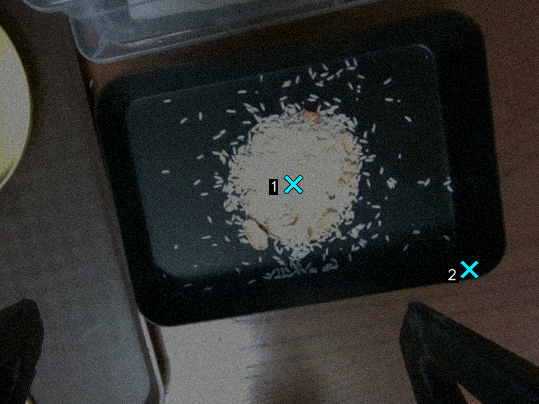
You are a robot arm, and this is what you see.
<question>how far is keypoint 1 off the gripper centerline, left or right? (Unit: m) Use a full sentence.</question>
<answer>Taken left-right from the claw, keypoint 1 is located 0.060 meters right.</answer>
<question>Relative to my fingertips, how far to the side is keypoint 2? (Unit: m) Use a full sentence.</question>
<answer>Taken left-right from the claw, keypoint 2 is located 0.188 meters right.</answer>
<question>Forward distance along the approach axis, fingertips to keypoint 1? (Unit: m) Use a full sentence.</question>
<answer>The forward distance from the fingertips along the gripper's axis to keypoint 1 is 0.200 meters.</answer>
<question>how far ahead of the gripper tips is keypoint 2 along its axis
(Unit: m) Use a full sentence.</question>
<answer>The remaining forward travel before the fingers are even with keypoint 2 is 0.155 meters.</answer>
